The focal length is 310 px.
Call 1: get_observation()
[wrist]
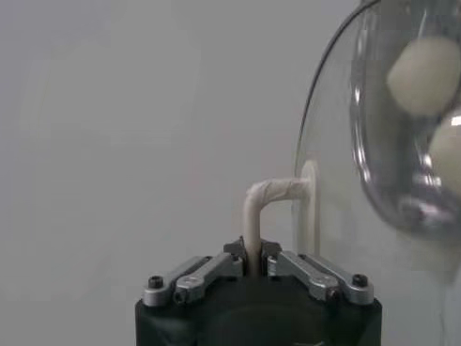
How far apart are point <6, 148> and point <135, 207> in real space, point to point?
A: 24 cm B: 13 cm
A: 24 cm
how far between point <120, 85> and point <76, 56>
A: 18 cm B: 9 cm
B: 9 cm
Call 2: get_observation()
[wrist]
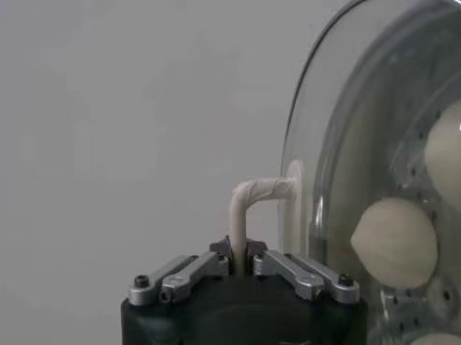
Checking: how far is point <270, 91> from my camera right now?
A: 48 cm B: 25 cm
A: 48 cm
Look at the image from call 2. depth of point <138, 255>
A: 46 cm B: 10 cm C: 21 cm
A: 46 cm
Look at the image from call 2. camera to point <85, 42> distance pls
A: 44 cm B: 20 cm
A: 44 cm
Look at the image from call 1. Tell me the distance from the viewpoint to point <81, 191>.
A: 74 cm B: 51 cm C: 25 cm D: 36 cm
B: 51 cm
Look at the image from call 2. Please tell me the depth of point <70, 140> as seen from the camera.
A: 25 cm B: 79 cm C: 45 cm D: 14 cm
C: 45 cm
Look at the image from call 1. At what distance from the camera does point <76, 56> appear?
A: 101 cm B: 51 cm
B: 51 cm
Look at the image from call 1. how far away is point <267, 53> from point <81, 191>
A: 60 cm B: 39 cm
B: 39 cm
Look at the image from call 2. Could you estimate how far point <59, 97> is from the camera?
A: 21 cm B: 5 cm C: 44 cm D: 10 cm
C: 44 cm
